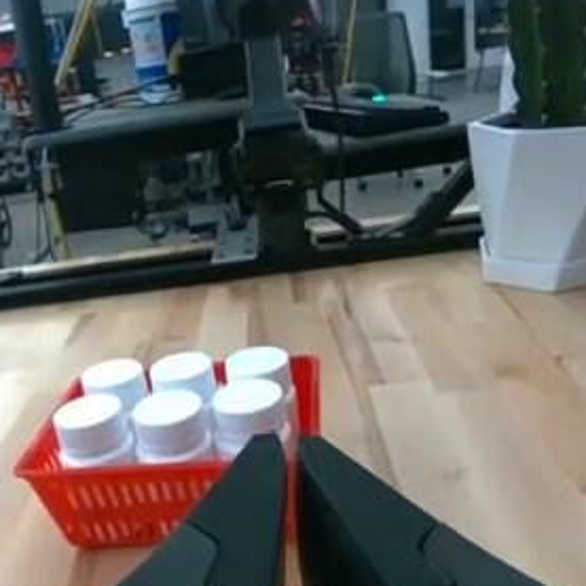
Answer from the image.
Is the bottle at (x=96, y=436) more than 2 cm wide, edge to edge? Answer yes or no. yes
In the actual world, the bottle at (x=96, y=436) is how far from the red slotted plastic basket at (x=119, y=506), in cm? 3.6 cm
